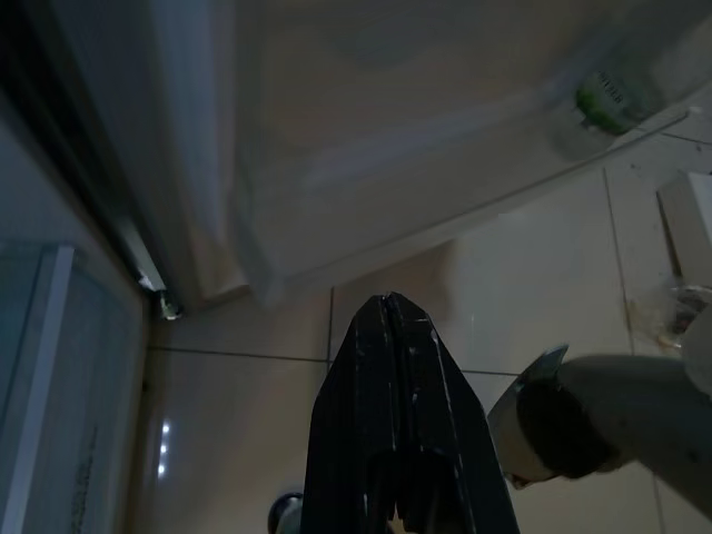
Which of pixel (86, 69) and pixel (668, 256) is at the front, depth-wise?
Answer:
pixel (86, 69)
Depth-wise, how much farther is pixel (108, 240) than pixel (557, 460) in cm? Leave out the unit.
Answer:
6.1
Let me know the depth of pixel (145, 507). [cm] Leave out the unit.
Answer:
60.0
distance camera pixel (623, 105)
[cm] Leave out the unit.
Answer:
40.6
